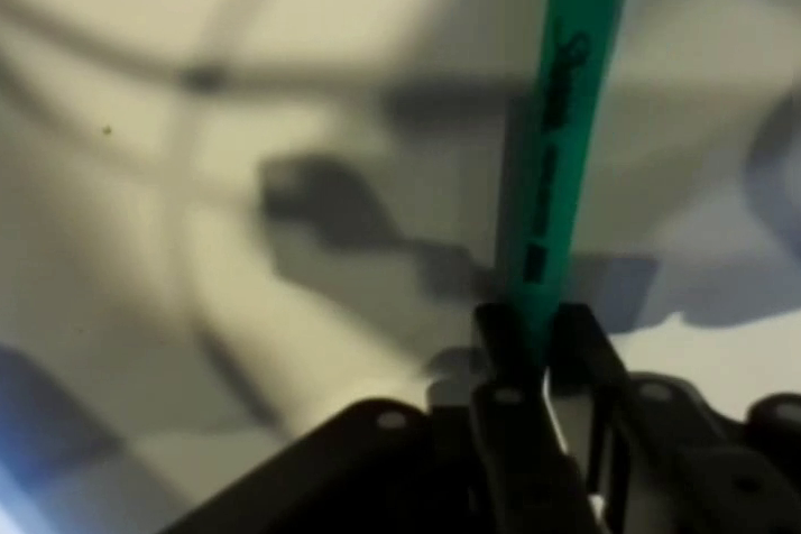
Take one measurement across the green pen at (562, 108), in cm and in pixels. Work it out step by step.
Physical size ≈ 1.0 cm
Edge pixels: (532, 102), (594, 115)
Size in the image = sqrt((594 - 532)^2 + (115 - 102)^2) = 63 px
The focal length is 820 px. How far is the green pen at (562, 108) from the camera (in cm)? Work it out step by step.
Depth = focal length * physical size / size in the image = 820 * 1.0 / 63 = 13.0 cm
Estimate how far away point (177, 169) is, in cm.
15.1
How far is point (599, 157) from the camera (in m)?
0.15
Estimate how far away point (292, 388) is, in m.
0.18
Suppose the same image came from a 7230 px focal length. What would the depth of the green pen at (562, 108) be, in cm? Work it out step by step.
Depth = focal length * physical size / size in the image = 7230 * 1.0 / 63 = 114.8 cm
